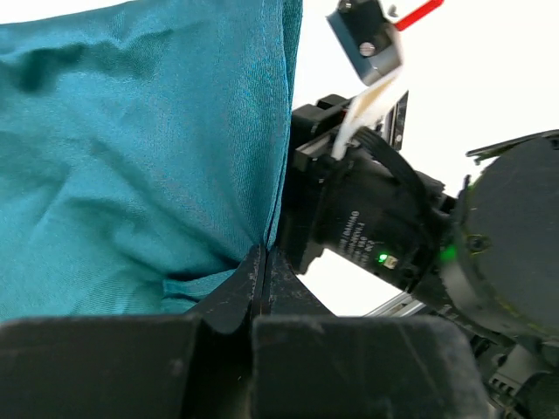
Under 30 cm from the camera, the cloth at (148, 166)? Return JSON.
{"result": true}
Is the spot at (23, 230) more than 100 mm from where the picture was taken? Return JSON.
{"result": true}
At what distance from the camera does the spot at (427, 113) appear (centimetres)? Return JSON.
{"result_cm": 34.3}
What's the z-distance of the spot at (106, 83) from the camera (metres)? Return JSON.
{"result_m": 0.209}
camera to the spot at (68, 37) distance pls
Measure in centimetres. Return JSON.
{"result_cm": 19.2}
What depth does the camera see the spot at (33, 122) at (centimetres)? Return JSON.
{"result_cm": 20.2}
